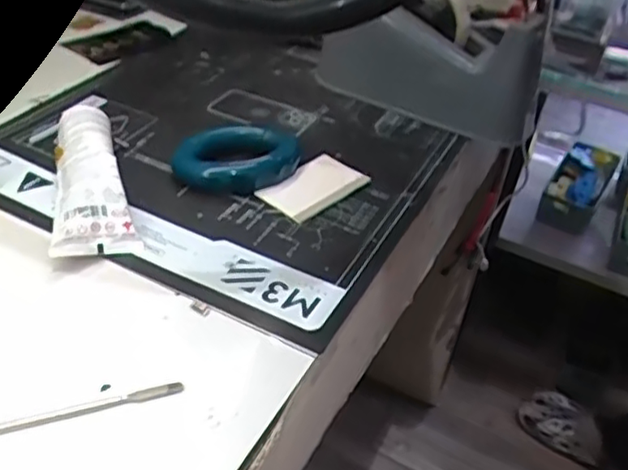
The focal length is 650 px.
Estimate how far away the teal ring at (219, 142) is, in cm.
49.9
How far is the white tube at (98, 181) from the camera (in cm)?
46.0
